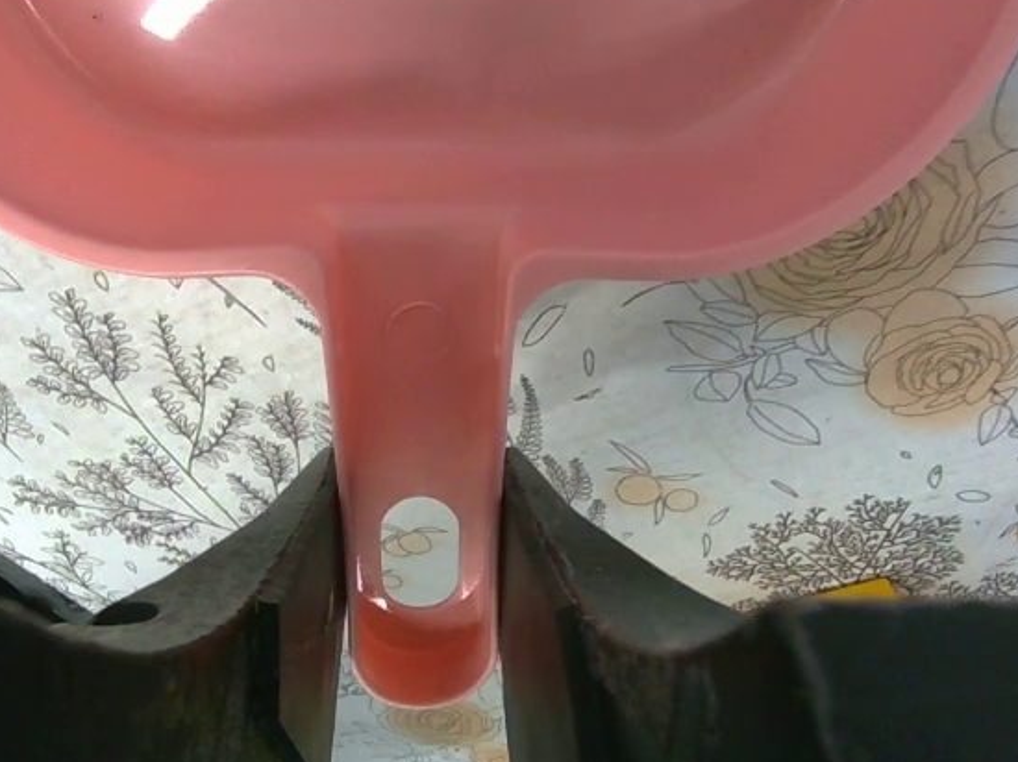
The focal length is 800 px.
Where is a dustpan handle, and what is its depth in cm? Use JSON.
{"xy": [415, 283], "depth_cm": 10.9}
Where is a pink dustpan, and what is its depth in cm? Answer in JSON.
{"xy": [426, 113], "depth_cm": 12.5}
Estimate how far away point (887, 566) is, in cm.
20.2
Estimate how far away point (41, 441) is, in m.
0.20
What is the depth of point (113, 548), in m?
0.23
